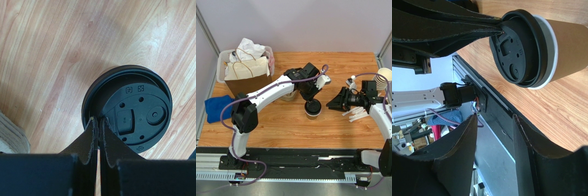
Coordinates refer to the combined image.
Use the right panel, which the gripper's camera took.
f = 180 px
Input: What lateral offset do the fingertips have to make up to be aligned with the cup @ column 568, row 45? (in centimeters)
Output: right by 8.0 cm
